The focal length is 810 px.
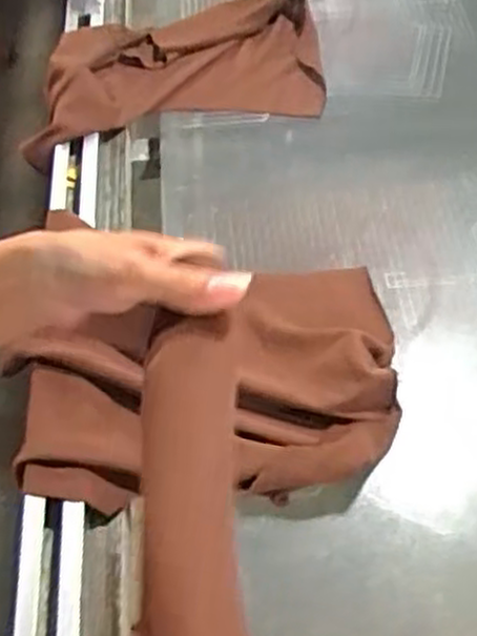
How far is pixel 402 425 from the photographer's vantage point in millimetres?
761

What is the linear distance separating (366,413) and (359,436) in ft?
0.107

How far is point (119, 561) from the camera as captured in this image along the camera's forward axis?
2.316 ft

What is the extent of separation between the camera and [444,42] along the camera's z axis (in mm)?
1048

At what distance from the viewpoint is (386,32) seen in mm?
1057

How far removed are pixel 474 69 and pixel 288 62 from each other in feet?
0.811

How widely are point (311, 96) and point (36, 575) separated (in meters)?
0.657

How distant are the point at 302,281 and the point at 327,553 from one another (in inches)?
11.16

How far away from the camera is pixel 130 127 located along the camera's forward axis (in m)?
1.013

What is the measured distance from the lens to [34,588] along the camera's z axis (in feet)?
2.296

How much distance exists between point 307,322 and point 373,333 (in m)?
0.067

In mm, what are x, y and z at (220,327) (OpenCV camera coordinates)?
(-8, 4, 369)

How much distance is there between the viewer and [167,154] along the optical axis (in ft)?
3.286

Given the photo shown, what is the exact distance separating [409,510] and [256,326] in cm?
22.9

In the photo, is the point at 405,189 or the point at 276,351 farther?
the point at 405,189

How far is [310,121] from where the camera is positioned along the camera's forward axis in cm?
99.5

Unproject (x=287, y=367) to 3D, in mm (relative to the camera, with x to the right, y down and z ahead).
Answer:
(48, 47, 785)

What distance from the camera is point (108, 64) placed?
3.286ft

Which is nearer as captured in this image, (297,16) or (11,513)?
(297,16)

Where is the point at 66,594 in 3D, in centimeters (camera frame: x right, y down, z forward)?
(-14.0, 22.5, 67.6)

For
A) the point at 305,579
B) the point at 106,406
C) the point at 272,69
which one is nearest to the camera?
the point at 305,579

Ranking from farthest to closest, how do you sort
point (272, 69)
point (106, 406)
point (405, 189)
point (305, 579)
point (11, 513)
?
point (11, 513) > point (272, 69) > point (405, 189) > point (106, 406) > point (305, 579)

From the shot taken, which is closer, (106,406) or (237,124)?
(106,406)
